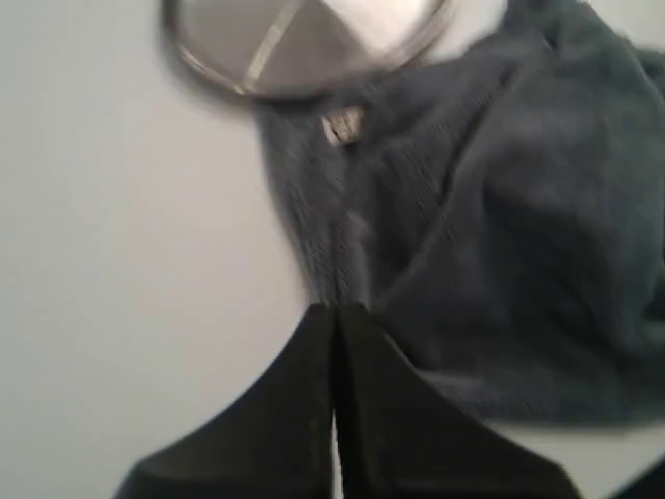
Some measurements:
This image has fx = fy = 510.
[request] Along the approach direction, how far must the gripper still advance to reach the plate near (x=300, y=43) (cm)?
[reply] The plate near (x=300, y=43): 35.6 centimetres.
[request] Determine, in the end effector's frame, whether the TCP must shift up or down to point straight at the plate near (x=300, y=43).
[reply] In the gripper's own frame, the vertical direction toward the plate near (x=300, y=43) is up.
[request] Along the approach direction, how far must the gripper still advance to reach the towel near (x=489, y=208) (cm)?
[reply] The towel near (x=489, y=208): 17.7 centimetres.
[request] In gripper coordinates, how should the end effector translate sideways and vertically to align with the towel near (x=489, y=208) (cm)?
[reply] Go 8.9 centimetres to the right and 2.1 centimetres down.
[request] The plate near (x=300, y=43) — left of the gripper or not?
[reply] yep
